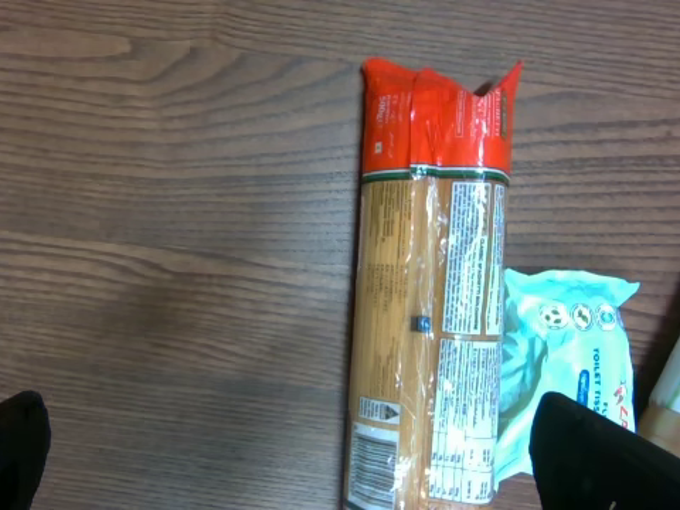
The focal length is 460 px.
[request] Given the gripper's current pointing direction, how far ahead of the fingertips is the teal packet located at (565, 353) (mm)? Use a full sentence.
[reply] Along the tool axis, the teal packet located at (565, 353) sits beyond the tool tip by 124 mm.
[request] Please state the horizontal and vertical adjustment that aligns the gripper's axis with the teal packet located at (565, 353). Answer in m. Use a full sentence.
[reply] Move the gripper 0.150 m to the right and 0.080 m down.
